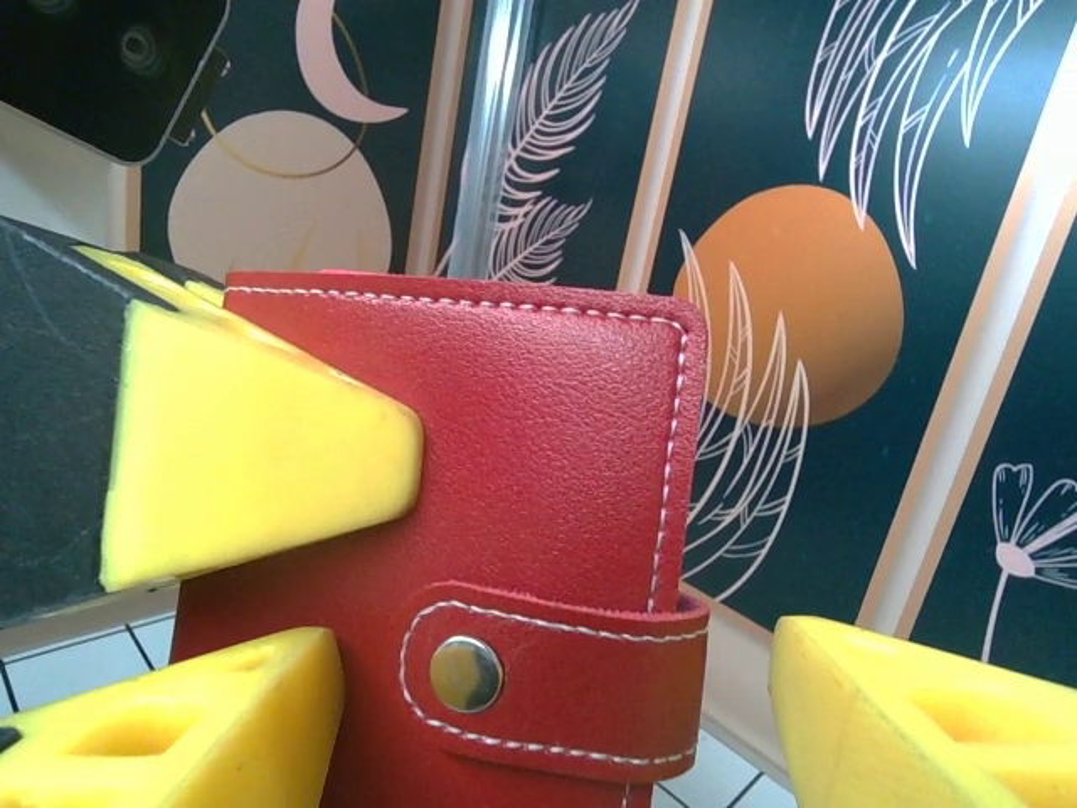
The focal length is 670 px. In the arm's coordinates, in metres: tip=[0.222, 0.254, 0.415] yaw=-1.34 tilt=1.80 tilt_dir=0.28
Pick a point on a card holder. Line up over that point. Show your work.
Card holder: at (505, 489)
Where the gripper would land: (552, 656)
Gap right in the image ≈ -0.011 m
Gap up in the image ≈ 0.003 m
Image right, in the arm's axes = (cos(yaw), sin(yaw)) = (cos(-1.34), sin(-1.34)) = (0.229, -0.973)
Image up, in the arm's axes = (-sin(yaw), cos(yaw)) = (0.973, 0.229)
Move = gap right × image right + gap up × image up = -0.011 × (0.229, -0.973) + 0.003 × (0.973, 0.229) = (0.000, 0.011) m
Goal = tip + move = (0.222, 0.254) + (0.000, 0.011) = (0.222, 0.265) m
Length of the move = √(0.000² + 0.011²) = 0.011 m
Already lined up (within 0.02 m)? 0.011 < 0.02, so yes
